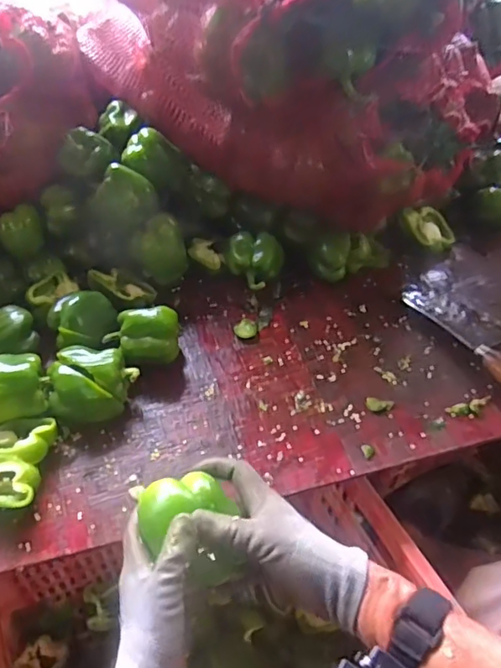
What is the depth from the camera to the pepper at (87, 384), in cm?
65.9
